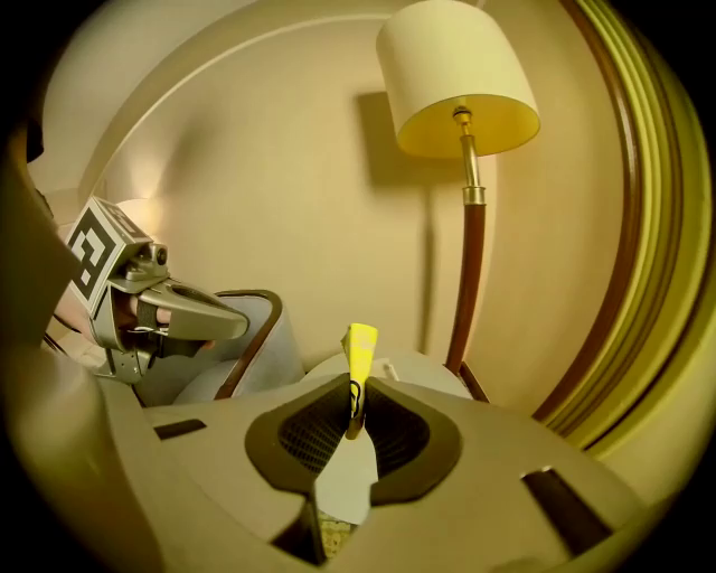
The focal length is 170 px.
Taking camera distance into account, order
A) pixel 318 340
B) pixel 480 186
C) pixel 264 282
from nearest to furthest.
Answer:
pixel 480 186 → pixel 264 282 → pixel 318 340

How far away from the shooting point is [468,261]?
453mm

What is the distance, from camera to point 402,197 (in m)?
0.63

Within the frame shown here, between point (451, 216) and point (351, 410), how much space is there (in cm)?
79.7

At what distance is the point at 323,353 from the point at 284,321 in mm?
412

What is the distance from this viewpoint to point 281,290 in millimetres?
791

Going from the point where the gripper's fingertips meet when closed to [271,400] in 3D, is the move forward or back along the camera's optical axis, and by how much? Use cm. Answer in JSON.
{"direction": "back", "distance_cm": 4.3}

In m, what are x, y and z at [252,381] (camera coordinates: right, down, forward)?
(-0.296, 0.252, 0.387)

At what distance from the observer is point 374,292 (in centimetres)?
79.6

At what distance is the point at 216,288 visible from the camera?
2.581 feet

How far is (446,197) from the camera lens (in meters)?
0.62

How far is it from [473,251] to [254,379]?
2.389 feet

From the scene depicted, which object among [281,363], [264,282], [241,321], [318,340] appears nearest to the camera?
[241,321]

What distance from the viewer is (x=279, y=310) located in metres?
0.63

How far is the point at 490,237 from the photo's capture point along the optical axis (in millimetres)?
683

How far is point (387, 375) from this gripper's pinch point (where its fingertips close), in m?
0.41

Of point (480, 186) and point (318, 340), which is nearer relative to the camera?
point (480, 186)

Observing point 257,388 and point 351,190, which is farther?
point 351,190

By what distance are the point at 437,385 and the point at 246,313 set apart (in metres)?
0.86

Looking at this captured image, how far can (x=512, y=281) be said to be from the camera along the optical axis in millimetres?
588

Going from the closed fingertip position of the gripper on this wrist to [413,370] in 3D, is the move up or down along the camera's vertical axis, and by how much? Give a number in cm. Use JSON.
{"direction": "down", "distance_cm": 19.3}

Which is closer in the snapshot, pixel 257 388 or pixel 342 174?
pixel 257 388

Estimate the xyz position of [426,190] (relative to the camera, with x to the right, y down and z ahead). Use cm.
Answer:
(27.8, -41.1, 61.4)

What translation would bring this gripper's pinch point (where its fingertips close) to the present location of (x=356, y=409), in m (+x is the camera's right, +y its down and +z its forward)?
(0.005, 0.026, -0.008)

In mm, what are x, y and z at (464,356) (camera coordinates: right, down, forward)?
(703, 445, 981)

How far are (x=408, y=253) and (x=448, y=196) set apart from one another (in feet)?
1.00

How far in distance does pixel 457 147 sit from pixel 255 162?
0.79 meters
